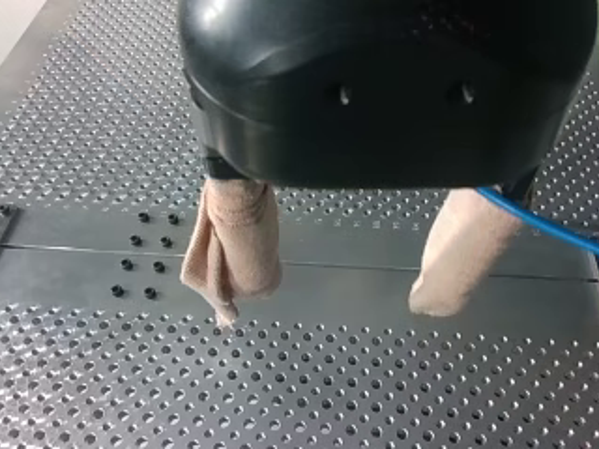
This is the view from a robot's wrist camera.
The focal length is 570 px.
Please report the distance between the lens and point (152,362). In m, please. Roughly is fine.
0.49
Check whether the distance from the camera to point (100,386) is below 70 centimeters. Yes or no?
Yes
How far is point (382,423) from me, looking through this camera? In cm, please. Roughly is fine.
44
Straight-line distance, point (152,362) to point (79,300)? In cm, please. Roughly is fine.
10
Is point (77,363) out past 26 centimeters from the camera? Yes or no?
Yes
